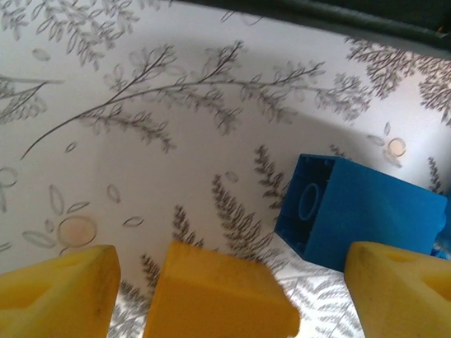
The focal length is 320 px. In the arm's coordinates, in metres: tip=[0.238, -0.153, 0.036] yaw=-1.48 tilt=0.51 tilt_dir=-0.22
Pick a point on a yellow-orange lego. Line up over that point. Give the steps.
Yellow-orange lego: at (212, 294)
Where the gripper would land: (224, 235)
Gap right in the image ≈ -0.009 m
Gap up in the image ≈ -0.007 m
Image right, in the arm's axes = (cos(yaw), sin(yaw)) = (cos(-1.48), sin(-1.48)) = (0.091, -0.996)
Image up, in the arm's axes = (-sin(yaw), cos(yaw)) = (0.996, 0.091)
Move = gap right · image right + gap up · image up = -0.009 · (0.091, -0.996) + (-0.007) · (0.996, 0.091) = (-0.008, 0.008) m
New position = tip + move = (0.238, -0.153) + (-0.008, 0.008) = (0.230, -0.145) m
Distance to move = √((-0.008)² + 0.008²) = 0.011 m
Lined up before moving (within 0.02 m)? 0.011 < 0.02, so yes
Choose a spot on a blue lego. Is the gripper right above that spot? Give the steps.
Blue lego: at (341, 202)
Where the gripper would land: (224, 235)
Gap right in the image ≈ 0.030 m
Gap up in the image ≈ 0.015 m
Image right, in the arm's axes = (cos(yaw), sin(yaw)) = (cos(-1.48), sin(-1.48)) = (0.091, -0.996)
Image up, in the arm's axes = (-sin(yaw), cos(yaw)) = (0.996, 0.091)
Move = gap right · image right + gap up · image up = 0.030 · (0.091, -0.996) + 0.015 · (0.996, 0.091) = (0.018, -0.029) m
New position = tip + move = (0.238, -0.153) + (0.018, -0.029) = (0.256, -0.182) m
Distance to move = √(0.018² + (-0.029)²) = 0.034 m
Lined up (within 0.02 m)? 0.034 ≥ 0.02, so no
